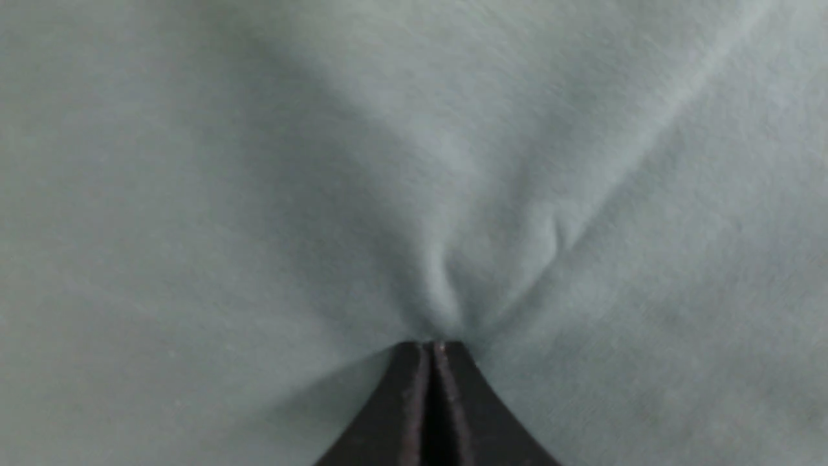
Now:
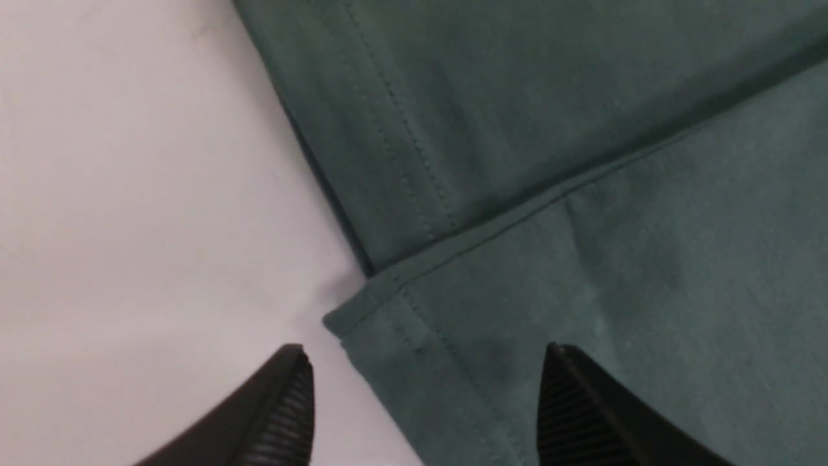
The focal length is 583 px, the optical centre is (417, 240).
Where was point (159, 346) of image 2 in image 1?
out of view
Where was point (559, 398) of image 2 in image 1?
on the gripper
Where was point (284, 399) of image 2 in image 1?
on the gripper
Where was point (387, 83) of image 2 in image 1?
out of view
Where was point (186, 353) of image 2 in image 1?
out of view
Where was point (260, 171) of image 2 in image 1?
out of view
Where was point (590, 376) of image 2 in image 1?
on the gripper
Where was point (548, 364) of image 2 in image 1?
on the gripper
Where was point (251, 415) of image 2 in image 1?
on the gripper
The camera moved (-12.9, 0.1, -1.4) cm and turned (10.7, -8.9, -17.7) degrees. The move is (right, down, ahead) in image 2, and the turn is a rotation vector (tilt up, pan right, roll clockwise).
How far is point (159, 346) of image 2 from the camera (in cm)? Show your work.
Match in image 1: out of view, so can't triangulate
Estimated depth ≈ 15.1 cm
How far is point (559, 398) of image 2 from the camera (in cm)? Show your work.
Match in image 1: it moves with the camera, so can't triangulate
Estimated depth ≈ 10.6 cm
